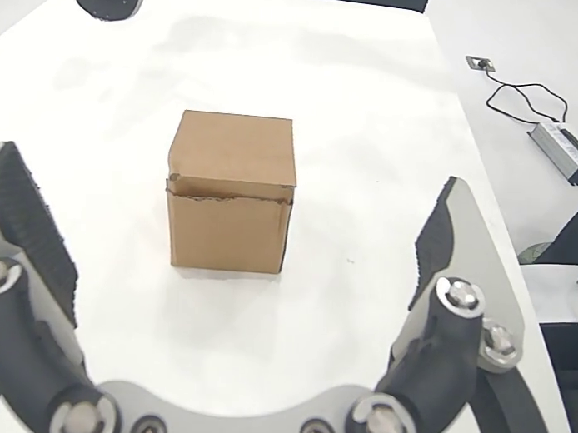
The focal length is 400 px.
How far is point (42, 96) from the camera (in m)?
0.44
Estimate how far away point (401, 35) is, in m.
0.58
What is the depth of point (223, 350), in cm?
24.5
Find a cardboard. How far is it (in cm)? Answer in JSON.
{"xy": [232, 180], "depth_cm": 22.5}
